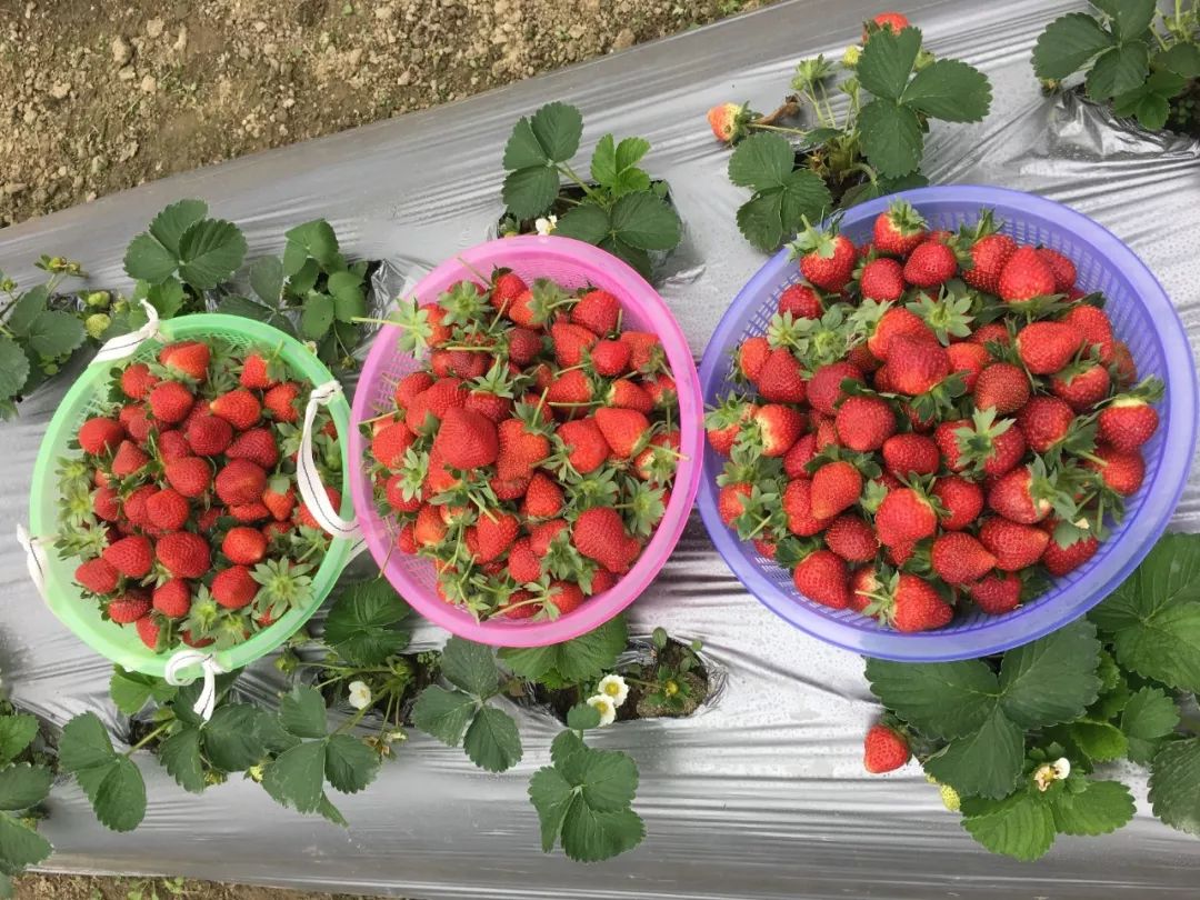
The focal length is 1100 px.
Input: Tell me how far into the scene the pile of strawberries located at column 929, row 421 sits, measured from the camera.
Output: 595 millimetres
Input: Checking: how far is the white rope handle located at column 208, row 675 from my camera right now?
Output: 715 millimetres
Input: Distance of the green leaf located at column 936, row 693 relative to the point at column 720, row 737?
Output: 164 millimetres
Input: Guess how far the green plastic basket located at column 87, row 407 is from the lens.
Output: 816 millimetres
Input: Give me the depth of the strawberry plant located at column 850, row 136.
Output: 721 millimetres
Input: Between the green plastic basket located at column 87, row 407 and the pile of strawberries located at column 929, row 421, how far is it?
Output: 602 millimetres
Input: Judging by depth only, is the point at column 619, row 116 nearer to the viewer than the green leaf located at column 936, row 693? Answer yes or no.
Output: no
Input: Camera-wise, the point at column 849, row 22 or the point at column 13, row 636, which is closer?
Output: the point at column 849, row 22
